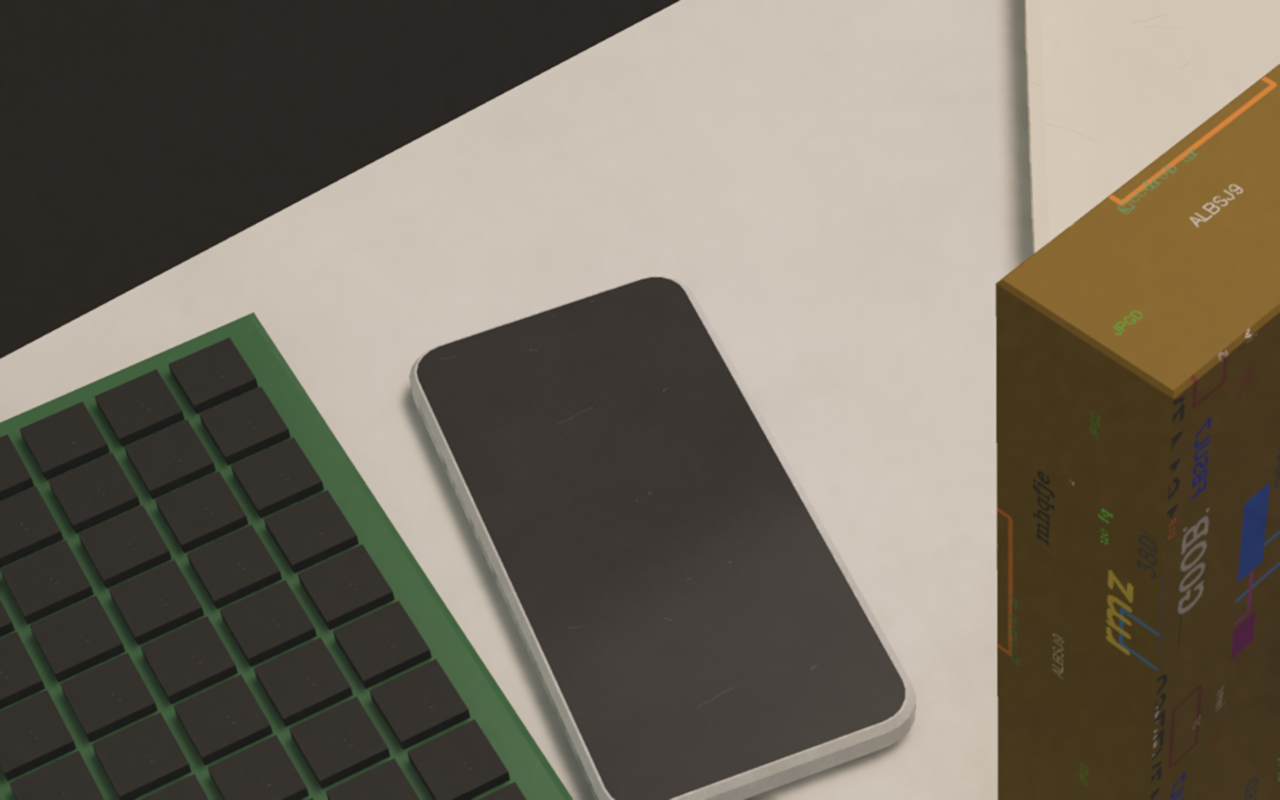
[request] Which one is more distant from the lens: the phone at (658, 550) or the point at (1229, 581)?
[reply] phone at (658, 550)
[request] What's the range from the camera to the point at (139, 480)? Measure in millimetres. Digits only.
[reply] 711
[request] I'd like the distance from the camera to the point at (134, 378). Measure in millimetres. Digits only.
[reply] 733
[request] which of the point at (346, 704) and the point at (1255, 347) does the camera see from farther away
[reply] point at (346, 704)
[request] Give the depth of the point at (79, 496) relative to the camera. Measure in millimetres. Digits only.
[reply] 705
